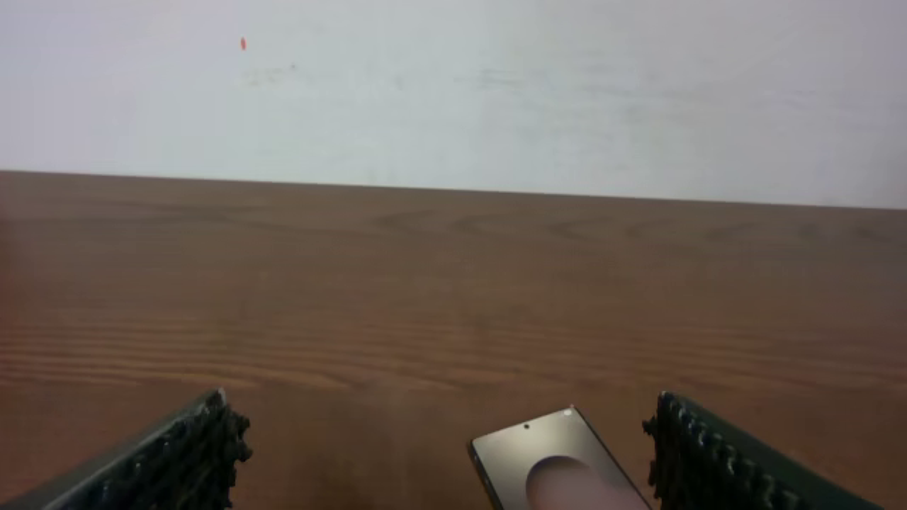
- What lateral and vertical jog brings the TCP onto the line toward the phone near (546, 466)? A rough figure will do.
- 5 centimeters to the right, 15 centimeters down
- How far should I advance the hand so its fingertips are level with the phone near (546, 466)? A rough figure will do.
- 11 centimeters
